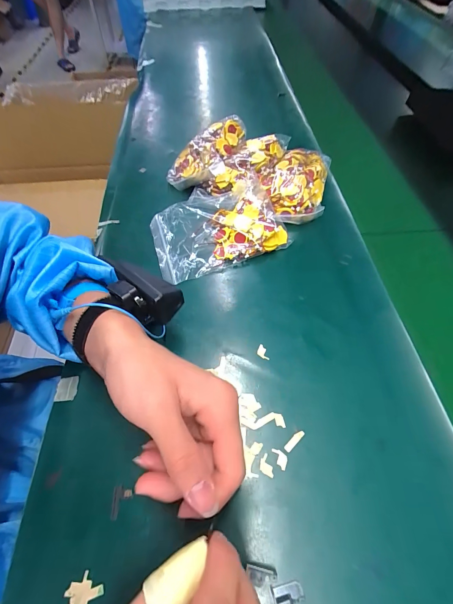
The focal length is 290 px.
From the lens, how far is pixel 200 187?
433 mm

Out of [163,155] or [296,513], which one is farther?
[163,155]

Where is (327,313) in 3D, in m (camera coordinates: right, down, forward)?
(0.114, 0.013, 0.324)

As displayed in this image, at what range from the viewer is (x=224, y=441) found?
17.7 centimetres

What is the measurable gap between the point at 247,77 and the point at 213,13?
15.63 inches

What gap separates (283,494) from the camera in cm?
23.1

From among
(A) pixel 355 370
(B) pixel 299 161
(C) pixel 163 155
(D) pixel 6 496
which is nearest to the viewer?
(A) pixel 355 370

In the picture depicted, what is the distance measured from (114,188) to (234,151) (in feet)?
0.65

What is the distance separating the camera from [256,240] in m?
0.36

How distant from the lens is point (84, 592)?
201 millimetres

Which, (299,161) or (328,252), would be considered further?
(299,161)

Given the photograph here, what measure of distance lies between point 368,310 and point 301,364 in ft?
0.34

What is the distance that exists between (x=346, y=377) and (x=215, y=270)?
192 mm

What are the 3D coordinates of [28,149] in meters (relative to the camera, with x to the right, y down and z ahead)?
(-0.575, -0.442, 0.836)

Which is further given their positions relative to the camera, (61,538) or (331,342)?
(331,342)

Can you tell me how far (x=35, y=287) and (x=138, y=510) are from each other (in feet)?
0.68

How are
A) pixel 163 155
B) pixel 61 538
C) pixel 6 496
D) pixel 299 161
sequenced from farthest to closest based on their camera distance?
1. pixel 163 155
2. pixel 299 161
3. pixel 6 496
4. pixel 61 538

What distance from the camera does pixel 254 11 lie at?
101.9 cm

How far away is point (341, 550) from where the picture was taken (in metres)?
0.21

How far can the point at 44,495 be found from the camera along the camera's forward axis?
23.7cm

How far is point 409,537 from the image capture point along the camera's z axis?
213 mm

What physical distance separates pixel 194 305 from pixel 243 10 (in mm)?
1187

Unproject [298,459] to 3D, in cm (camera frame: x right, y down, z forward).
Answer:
(6.1, 13.4, 24.4)
